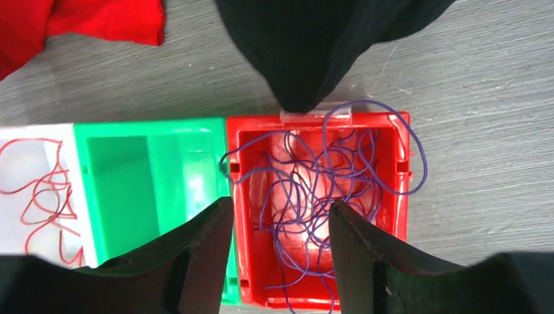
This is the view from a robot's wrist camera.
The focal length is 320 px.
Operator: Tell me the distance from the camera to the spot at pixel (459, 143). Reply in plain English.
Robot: It's 10.3 inches away.
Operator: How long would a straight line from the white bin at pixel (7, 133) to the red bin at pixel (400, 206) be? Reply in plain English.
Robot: Close to 11.9 inches.
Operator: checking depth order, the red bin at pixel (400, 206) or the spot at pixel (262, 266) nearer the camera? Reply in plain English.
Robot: It's the red bin at pixel (400, 206).
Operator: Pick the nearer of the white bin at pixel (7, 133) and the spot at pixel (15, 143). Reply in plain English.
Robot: Pretty sure it's the white bin at pixel (7, 133).
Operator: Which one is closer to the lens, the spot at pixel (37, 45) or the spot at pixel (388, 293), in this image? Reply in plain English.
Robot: Closer: the spot at pixel (388, 293)
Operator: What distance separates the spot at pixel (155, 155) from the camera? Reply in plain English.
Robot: Approximately 12.4 inches.
